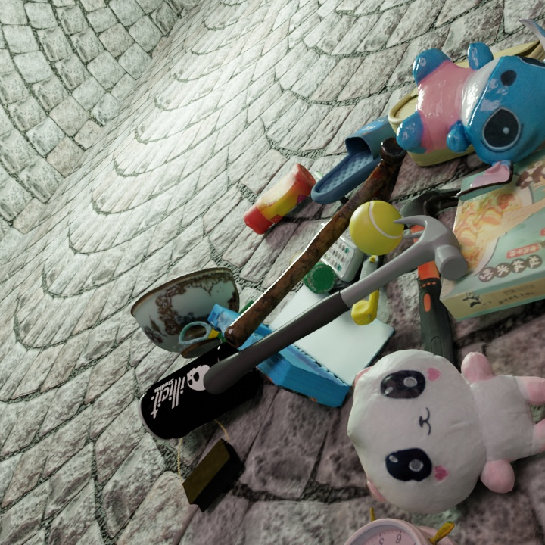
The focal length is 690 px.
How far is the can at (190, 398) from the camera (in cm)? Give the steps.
Edge pixels: (150, 432), (257, 371)
Physical size ≈ 16.0 cm
Size in pixels = √((257 - 150)² + (432 - 371)²) = 123 px
Distance from the camera = focal length × physical size / size in pixels = 690 × 16.0 / 123 = 89.8 cm
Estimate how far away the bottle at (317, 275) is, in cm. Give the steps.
Edge pixels: (330, 266), (310, 290)
Physical size ≈ 4.4 cm
Size in pixels = √((330 - 310)² + (290 - 266)²) = 31 px
Distance from the camera = focal length × physical size / size in pixels = 690 × 4.4 / 31 = 97.9 cm
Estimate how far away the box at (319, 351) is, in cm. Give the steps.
Edge pixels: (215, 304), (360, 369)
Physical size ≈ 19.6 cm
Size in pixels = √((360 - 215)² + (369 - 304)²) = 159 px
Distance from the camera = focal length × physical size / size in pixels = 690 × 19.6 / 159 = 85.1 cm
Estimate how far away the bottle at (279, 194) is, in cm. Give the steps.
Edge pixels: (248, 227), (310, 172)
Physical size ≈ 13.8 cm
Size in pixels = √((310 - 248)² + (227 - 172)²) = 83 px
Distance from the camera = focal length × physical size / size in pixels = 690 × 13.8 / 83 = 114.7 cm
